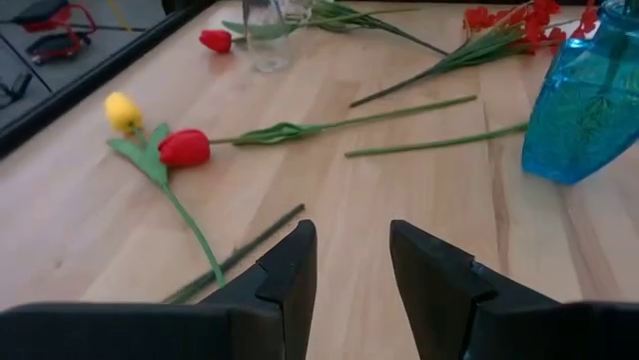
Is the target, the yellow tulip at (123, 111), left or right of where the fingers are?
left

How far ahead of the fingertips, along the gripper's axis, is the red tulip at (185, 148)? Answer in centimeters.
approx. 20.0 cm

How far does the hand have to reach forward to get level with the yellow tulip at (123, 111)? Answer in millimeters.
approx. 256 mm

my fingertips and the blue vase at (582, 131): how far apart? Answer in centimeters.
approx. 22.6 cm

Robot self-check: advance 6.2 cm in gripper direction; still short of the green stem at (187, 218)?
yes

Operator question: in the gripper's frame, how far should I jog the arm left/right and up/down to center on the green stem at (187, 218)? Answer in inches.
4.9 in left, 2.5 in down

